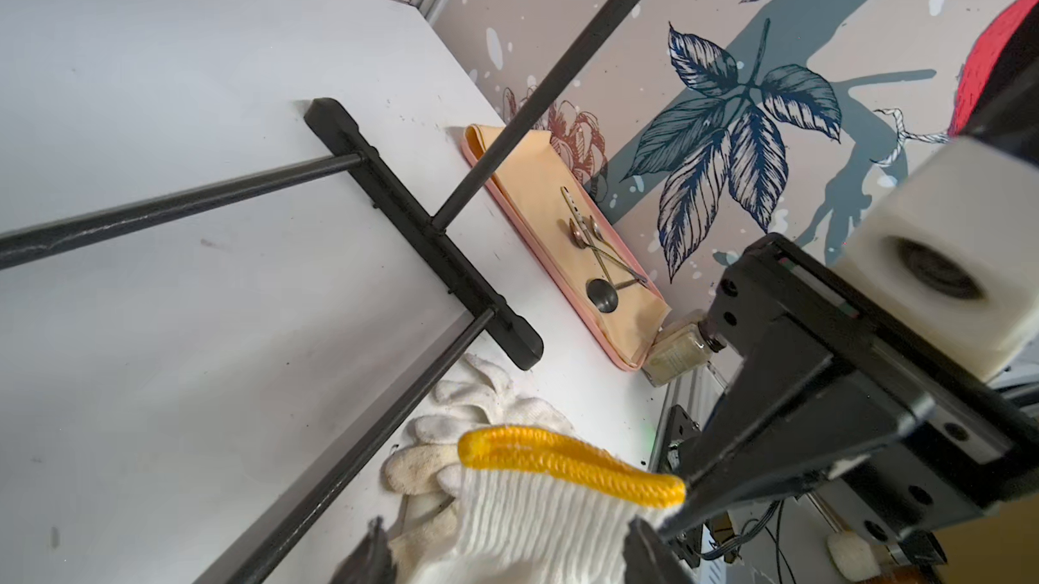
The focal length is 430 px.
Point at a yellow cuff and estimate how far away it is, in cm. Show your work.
Position in the image: (571, 461)
Edges: (459, 438), (685, 489)
Size in the image = sqrt((685 - 459)**2 + (489 - 438)**2) = 232 px
Actual size ~ 7.4 cm
Distance from the camera = focal length * actual size / size in the image = 430 * 7.4 / 232 = 13.7 cm
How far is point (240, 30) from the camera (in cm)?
41.8
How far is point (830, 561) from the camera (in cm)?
67.7
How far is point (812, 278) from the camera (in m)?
0.16
